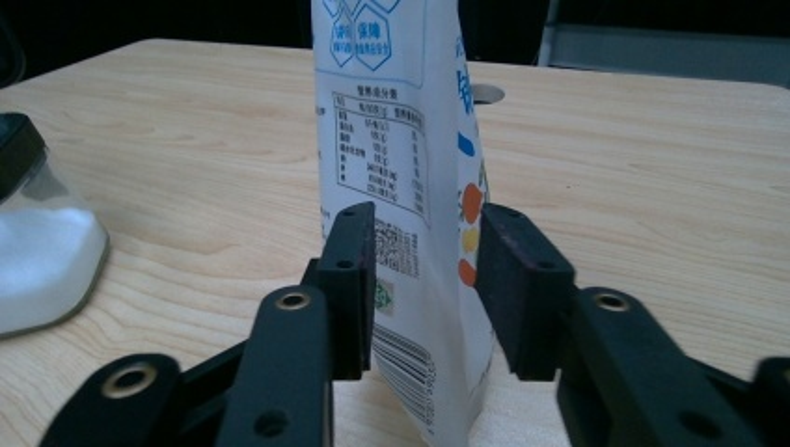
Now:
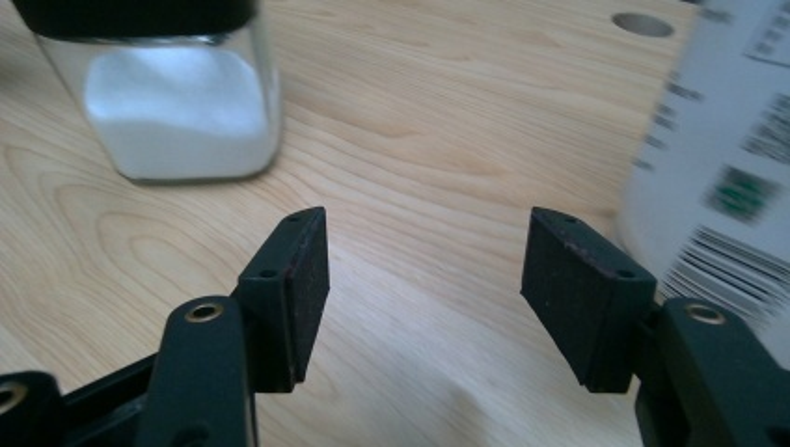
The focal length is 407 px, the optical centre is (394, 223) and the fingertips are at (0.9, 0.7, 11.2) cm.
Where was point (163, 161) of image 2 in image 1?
out of view
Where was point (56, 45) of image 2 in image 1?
out of view
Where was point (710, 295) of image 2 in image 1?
[401, 379]
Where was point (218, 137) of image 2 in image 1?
[10, 296]
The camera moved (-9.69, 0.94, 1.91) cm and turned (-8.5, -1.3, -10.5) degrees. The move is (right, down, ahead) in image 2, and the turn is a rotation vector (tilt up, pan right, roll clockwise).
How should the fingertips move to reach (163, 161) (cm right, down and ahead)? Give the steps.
Match in image 1: out of view, so can't triangulate
Depth by eye ≈ 16.6 cm
Right of the camera = (x - centre x) · depth / focal length = (163 - 394) · 16.6 / 407 = -9.4 cm
Down from the camera = (y - centre y) · depth / focal length = (161 - 223) · 16.6 / 407 = -2.5 cm
Offset = (right, down, depth) - fingertips = (-9.4, -2.5, 16.6) - (0.9, 0.7, 11.2) = (-10.3, -3.2, 5.4) cm
If I closed now, would that point be between the fingertips? no
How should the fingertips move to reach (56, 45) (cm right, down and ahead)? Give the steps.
Match in image 1: out of view, so can't triangulate
Depth by eye ≈ 12.9 cm
Right of the camera = (x - centre x) · depth / focal length = (56 - 394) · 12.9 / 407 = -10.7 cm
Down from the camera = (y - centre y) · depth / focal length = (45 - 223) · 12.9 / 407 = -5.6 cm
Offset = (right, down, depth) - fingertips = (-10.7, -5.6, 12.9) - (0.9, 0.7, 11.2) = (-11.6, -6.3, 1.7) cm
If I closed now, would that point be between the fingertips? no
